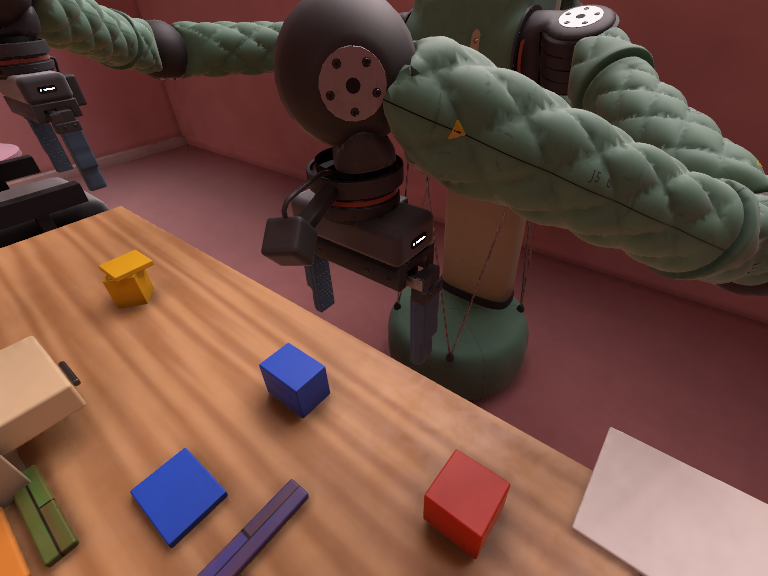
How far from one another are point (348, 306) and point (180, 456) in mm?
1400

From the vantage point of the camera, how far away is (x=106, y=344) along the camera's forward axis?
61.6 centimetres

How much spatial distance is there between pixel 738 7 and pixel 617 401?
1351mm

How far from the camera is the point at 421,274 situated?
0.283 metres

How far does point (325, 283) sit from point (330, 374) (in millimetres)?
205

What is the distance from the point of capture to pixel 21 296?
729 millimetres

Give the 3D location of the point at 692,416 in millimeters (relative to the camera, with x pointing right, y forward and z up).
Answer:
(1036, 1311, -432)

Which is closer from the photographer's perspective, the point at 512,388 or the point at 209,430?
the point at 209,430

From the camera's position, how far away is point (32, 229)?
4.546 ft

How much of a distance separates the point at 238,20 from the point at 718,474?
11.446ft

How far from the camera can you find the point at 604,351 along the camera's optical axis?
1.557m

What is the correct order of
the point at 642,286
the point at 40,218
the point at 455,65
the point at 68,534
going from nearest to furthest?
the point at 455,65, the point at 68,534, the point at 40,218, the point at 642,286

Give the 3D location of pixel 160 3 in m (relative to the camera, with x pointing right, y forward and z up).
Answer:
(-1.809, 3.160, 2.302)

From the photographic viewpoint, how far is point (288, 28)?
21.3 centimetres

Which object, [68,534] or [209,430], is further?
[209,430]

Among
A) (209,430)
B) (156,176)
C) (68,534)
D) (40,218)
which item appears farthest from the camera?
(156,176)

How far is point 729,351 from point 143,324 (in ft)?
6.474

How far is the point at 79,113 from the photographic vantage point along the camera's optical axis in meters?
0.476

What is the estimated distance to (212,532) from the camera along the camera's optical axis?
0.393 m

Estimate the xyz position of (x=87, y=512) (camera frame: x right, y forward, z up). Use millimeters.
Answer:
(-314, 413, -237)

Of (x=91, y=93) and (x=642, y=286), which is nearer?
(x=642, y=286)

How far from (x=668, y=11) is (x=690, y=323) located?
1.199 m

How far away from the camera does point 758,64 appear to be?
1297 millimetres
